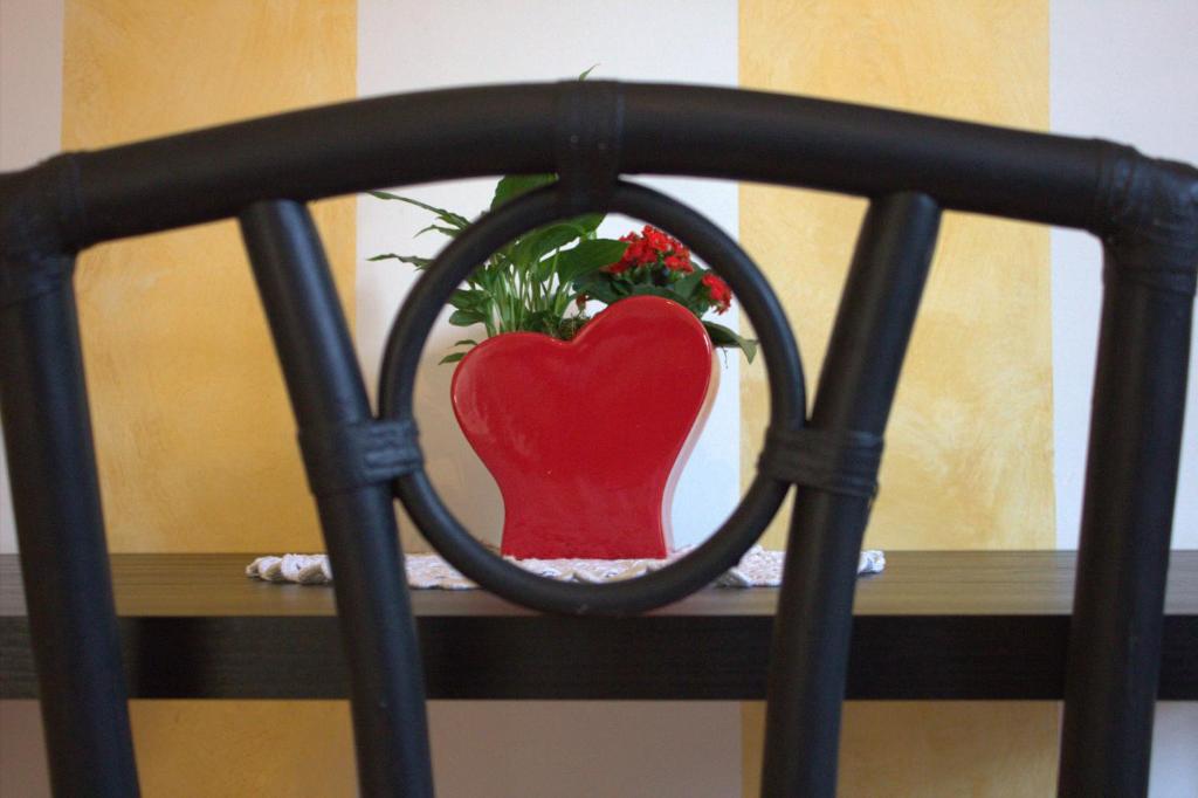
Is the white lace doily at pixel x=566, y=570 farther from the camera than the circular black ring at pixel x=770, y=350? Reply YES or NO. YES
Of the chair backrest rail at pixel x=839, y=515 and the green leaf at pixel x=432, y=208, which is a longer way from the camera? green leaf
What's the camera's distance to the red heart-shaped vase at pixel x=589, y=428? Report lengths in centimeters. 107.0
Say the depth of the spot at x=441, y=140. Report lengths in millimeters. 680
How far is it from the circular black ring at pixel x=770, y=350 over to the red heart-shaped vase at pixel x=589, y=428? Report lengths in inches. 14.9
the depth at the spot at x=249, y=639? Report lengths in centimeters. 81.0
